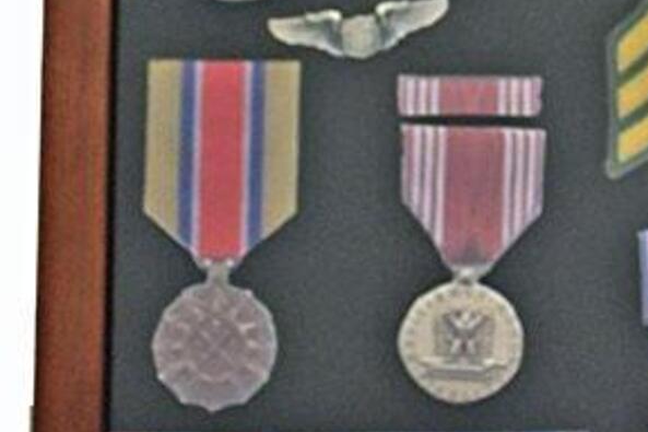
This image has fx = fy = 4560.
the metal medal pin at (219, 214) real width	3.3 centimetres
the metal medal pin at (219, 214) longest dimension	8.0 centimetres
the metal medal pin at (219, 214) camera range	104.5 centimetres
